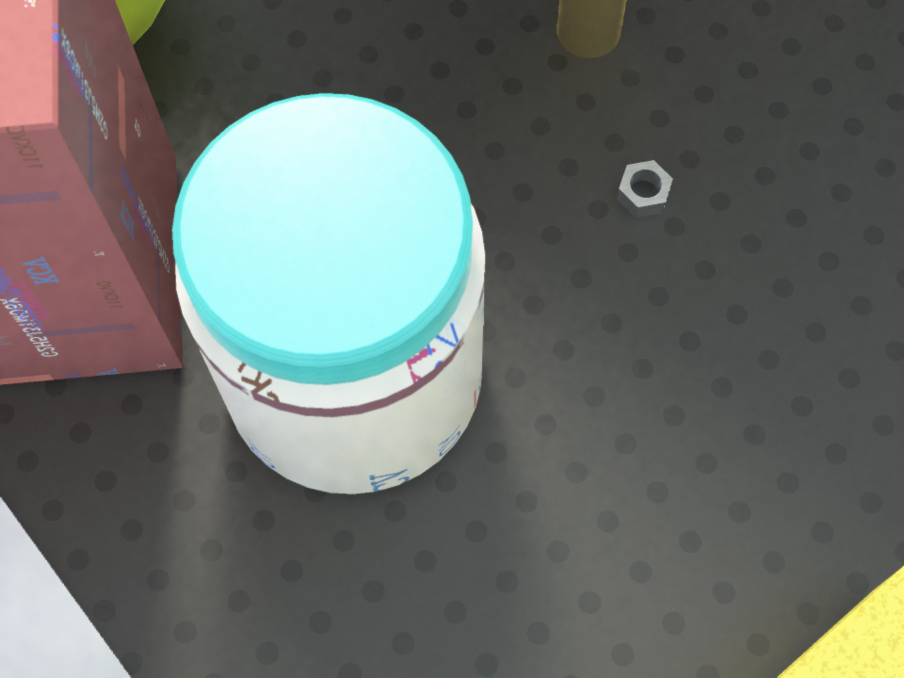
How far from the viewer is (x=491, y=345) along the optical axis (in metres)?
0.397

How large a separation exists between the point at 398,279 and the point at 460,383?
0.164ft

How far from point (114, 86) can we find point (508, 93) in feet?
0.422

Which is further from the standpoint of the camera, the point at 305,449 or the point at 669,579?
the point at 669,579

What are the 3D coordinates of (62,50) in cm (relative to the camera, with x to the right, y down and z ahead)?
(-7.3, -5.4, 28.2)

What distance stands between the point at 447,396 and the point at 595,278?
7.9 centimetres

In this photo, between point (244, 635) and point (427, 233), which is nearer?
point (427, 233)

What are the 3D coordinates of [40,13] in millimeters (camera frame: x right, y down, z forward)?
(-76, -60, 280)

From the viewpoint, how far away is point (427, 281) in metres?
0.301

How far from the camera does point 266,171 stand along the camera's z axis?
0.310 metres

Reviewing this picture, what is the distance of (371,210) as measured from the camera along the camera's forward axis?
1.006 ft

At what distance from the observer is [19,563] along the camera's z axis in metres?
0.375

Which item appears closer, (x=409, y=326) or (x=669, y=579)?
(x=409, y=326)

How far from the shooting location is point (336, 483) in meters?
0.368

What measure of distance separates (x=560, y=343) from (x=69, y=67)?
0.519 ft

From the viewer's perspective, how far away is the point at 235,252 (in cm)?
30.4

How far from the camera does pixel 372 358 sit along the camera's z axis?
0.978ft

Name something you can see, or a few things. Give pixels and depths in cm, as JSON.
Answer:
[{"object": "nut", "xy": [648, 175], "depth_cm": 41.0}]
